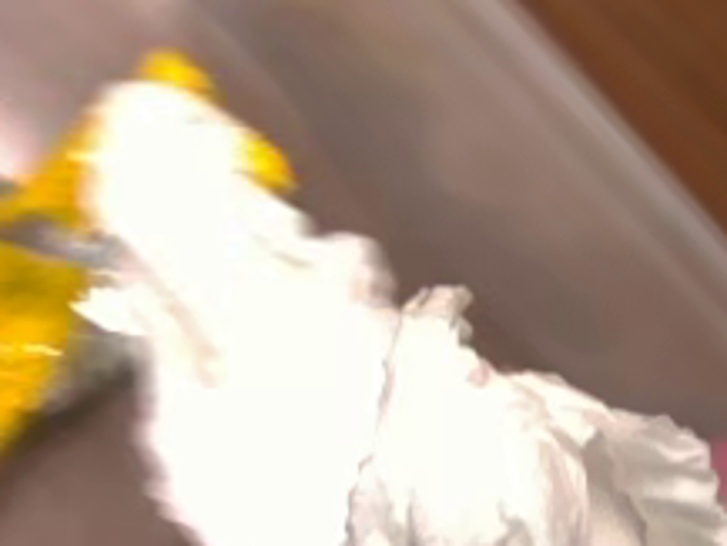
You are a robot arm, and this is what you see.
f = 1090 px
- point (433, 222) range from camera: 312 millimeters
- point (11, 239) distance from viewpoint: 275 millimeters
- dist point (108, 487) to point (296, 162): 100 millimeters
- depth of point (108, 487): 289 millimeters
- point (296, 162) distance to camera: 318 millimeters
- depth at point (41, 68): 306 millimeters
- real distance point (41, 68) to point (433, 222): 112 millimeters
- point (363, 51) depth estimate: 275 millimeters
